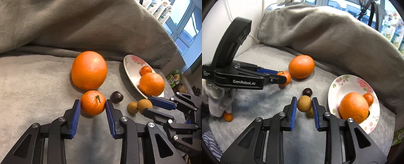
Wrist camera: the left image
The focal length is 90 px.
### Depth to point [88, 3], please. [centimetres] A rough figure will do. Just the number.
11

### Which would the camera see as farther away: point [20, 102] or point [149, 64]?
point [149, 64]

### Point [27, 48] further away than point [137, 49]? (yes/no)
no

